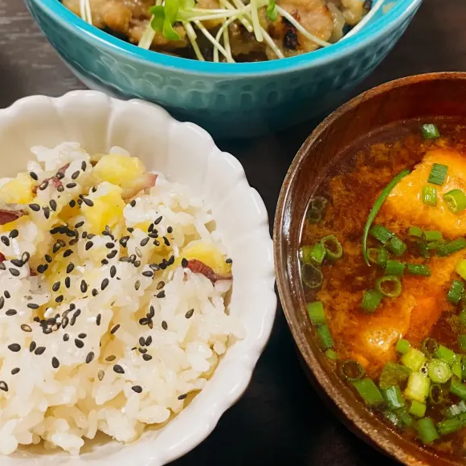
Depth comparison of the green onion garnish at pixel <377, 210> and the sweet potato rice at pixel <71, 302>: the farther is the green onion garnish.
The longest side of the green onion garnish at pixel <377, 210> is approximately 2.9 centimetres.
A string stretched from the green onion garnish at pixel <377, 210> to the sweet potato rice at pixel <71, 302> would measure 9.4 centimetres.
